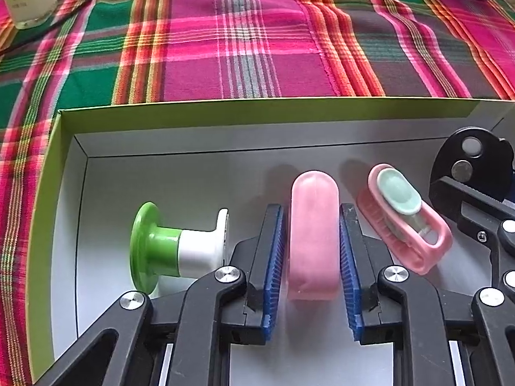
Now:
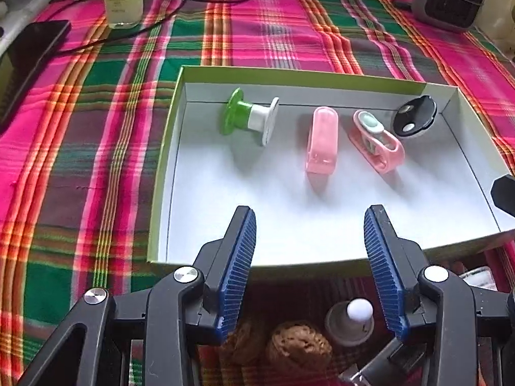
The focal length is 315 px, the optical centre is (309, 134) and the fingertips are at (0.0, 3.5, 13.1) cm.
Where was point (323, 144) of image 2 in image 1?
[313, 257]
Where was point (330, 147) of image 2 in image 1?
[326, 260]
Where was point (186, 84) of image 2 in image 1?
[77, 137]
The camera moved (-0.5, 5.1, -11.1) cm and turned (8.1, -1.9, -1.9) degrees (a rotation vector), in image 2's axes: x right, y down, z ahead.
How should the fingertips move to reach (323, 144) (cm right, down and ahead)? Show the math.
Same point in image 1: (313, 257)
Lens distortion: small
With the camera's turn undone = (313, 257) rotated by (-8.1, 1.9, 1.9) degrees = (319, 312)
Parallax in y = 312 − 144 = 168 px
Pixels from centre = 312 − 134 = 178 px
Depth = (focal length × move down − pixels from centre × move ahead) / parallax = (315 × 5.1 − 178 × (-11.1)) / 168 = (1606.5 − (-1975.8)) / 168 = 3582.3 / 168 = 21.3 cm
Right of the camera = (x − centre x) × depth / focal length = (323 − 309) × 21.3 / 315 = 0.9 cm
Down from the camera = (y − centre y) × depth / focal length = (144 − 134) × 21.3 / 315 = 0.7 cm
Offset = (right, down, depth) − fingertips = (0.9, 0.7, 21.3) − (0.0, 3.5, 13.1) = (0.9, -2.8, 8.2) cm
Between the fingers? no
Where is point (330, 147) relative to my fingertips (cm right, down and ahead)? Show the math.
Same point in image 1: (326, 260)
Lens distortion: small
With the camera's turn undone = (326, 260) rotated by (-8.1, 1.9, 1.9) degrees = (333, 316)
Parallax in y = 316 − 147 = 169 px
Pixels from centre = 316 − 134 = 182 px
Depth = (focal length × move down − pixels from centre × move ahead) / parallax = (315 × 5.1 − 182 × (-11.1)) / 169 = (1606.5 − (-2020.2)) / 169 = 3626.7 / 169 = 21.5 cm
Right of the camera = (x − centre x) × depth / focal length = (330 − 309) × 21.5 / 315 = 1.4 cm
Down from the camera = (y − centre y) × depth / focal length = (147 − 134) × 21.5 / 315 = 0.9 cm
Offset = (right, down, depth) − fingertips = (1.4, 0.9, 21.5) − (0.0, 3.5, 13.1) = (1.4, -2.6, 8.4) cm
Between the fingers? no
